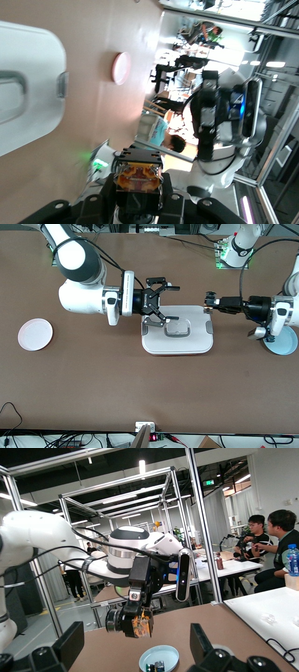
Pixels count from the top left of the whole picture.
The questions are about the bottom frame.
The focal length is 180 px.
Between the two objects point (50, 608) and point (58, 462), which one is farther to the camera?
point (50, 608)

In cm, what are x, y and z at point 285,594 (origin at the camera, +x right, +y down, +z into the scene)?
(88.1, 22.2, 116.8)

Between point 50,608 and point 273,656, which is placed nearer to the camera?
point 273,656

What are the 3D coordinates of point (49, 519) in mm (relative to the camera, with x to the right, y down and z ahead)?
(-275, -113, 487)

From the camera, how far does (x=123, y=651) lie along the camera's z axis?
3.144ft

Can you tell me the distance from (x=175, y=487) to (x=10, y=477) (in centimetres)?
135.1

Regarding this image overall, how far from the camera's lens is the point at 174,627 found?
1.081 m

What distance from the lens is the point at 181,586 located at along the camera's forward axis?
1.349ft

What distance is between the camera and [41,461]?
111.0 cm

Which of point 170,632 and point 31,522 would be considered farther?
point 170,632

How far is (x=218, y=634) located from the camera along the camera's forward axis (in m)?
0.921

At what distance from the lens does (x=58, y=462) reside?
1.126m

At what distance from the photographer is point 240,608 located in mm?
1121

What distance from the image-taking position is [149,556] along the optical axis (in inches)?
17.38

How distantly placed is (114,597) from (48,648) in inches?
78.47

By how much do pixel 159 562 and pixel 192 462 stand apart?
3.184 feet

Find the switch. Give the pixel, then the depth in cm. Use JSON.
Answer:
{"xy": [142, 624], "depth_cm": 38.9}

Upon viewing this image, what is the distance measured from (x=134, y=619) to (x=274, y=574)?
2.045 m
